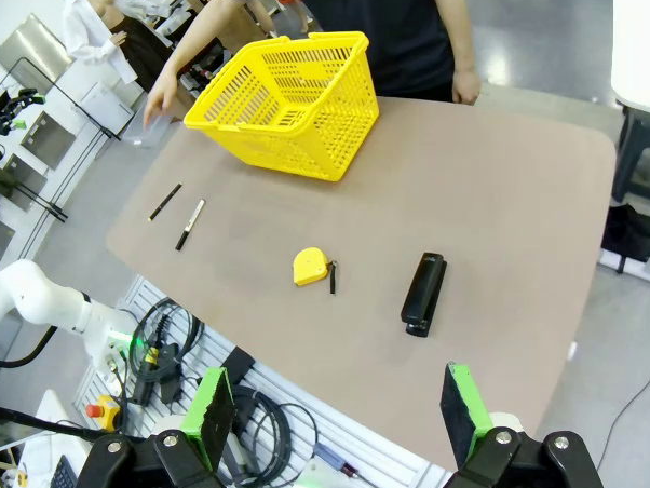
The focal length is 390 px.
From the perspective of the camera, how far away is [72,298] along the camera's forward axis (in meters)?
0.845

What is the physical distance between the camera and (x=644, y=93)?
53.7 centimetres

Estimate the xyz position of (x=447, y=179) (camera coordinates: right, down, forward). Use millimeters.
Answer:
(209, -111, 641)

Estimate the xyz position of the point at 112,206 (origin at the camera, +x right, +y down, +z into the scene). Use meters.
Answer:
(-1.852, -0.333, 3.054)

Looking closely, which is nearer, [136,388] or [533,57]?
[136,388]

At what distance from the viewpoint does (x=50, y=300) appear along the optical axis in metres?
0.752

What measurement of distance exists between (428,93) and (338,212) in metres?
0.539

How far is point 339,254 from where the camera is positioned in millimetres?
665

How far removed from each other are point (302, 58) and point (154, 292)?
756mm

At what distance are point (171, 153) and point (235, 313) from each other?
25.88 inches

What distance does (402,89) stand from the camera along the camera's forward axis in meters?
1.006

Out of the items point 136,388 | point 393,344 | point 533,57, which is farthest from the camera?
point 533,57

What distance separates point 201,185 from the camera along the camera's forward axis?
3.132 feet

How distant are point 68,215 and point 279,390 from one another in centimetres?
390.7

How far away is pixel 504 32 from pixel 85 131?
416.0cm

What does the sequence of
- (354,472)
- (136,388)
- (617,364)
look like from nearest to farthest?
(354,472) → (136,388) → (617,364)

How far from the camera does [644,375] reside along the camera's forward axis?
0.974 meters

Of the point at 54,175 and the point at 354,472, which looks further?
the point at 54,175

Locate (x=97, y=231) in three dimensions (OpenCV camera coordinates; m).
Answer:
(-1.966, -0.117, 2.982)

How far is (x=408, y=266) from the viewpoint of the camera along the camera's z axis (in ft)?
1.959

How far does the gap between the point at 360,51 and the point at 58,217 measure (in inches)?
164.25

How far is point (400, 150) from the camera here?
0.716 metres

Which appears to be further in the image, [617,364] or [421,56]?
[617,364]
